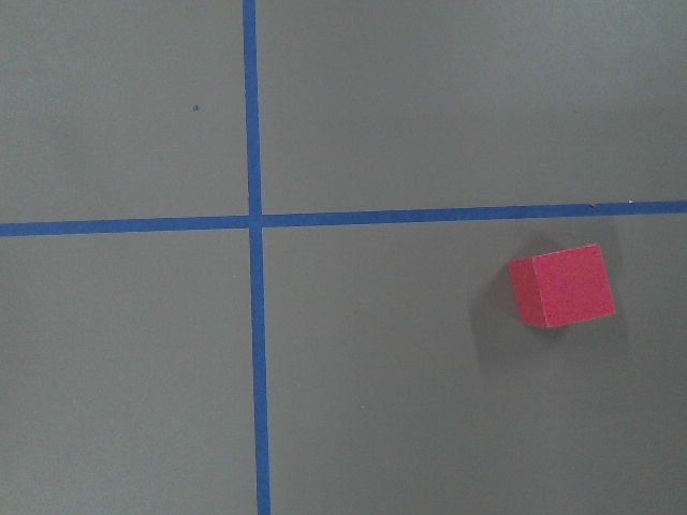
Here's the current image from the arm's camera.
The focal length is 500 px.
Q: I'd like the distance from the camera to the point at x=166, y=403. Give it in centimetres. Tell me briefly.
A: The distance from the camera to the point at x=166, y=403 is 38.1 centimetres.
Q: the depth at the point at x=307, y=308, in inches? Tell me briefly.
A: Along the camera's viewing axis, the point at x=307, y=308 is 15.3 inches out.
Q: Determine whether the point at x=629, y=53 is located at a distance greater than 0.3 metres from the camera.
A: Yes.
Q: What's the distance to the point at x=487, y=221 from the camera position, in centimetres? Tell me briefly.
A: The depth of the point at x=487, y=221 is 39.6 centimetres.
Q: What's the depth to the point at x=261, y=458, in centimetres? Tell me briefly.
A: The camera is separated from the point at x=261, y=458 by 38.2 centimetres.
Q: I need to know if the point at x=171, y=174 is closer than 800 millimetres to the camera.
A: Yes.
